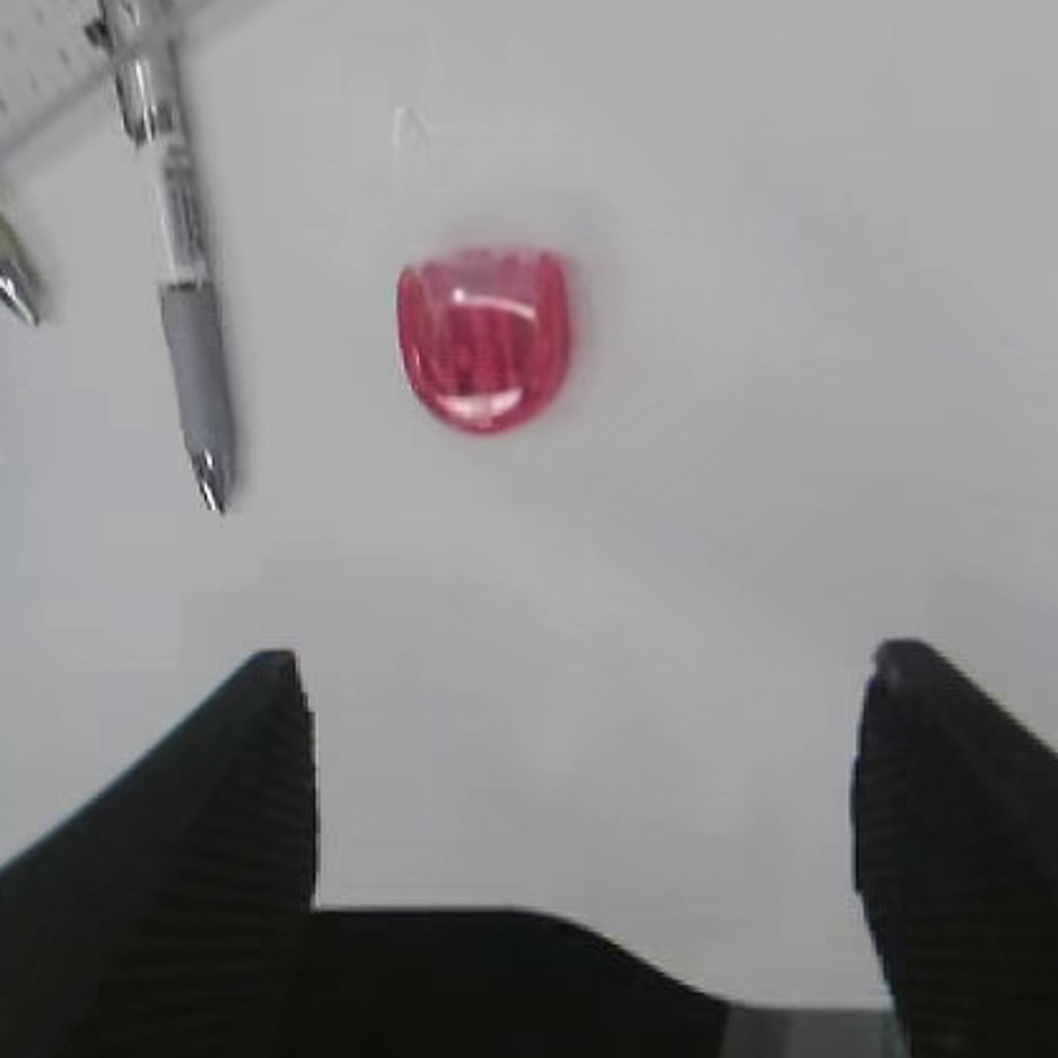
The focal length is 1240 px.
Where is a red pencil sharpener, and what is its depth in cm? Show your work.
Location: (486, 334)
Endpoints: (484, 248), (484, 433)
Span in pixels = 433 - 248 = 185 px
True span ~ 4.1 cm
Depth = focal length * true span / span in pixels = 1240 * 4.1 / 185 = 27.5 cm
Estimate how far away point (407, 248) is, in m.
0.291
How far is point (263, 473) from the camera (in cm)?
30.7
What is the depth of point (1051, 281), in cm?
26.1
